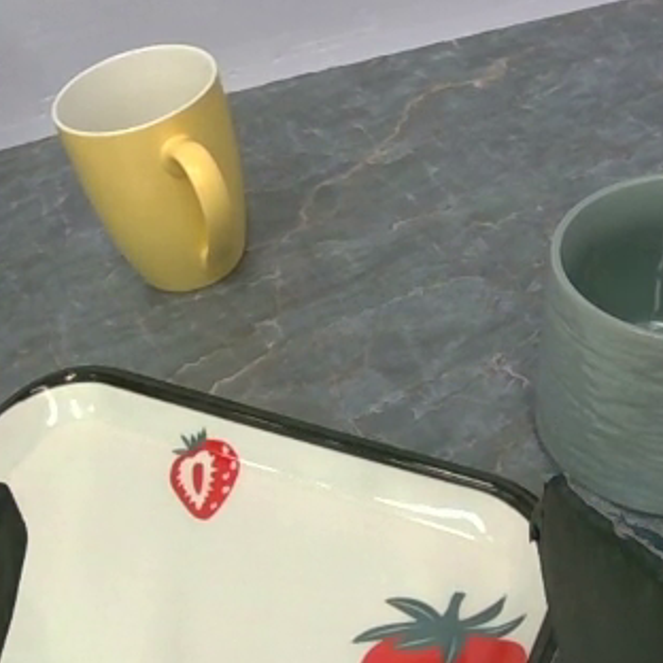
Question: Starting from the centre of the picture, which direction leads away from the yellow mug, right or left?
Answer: Right.

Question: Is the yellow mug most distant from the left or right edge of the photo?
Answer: Right.

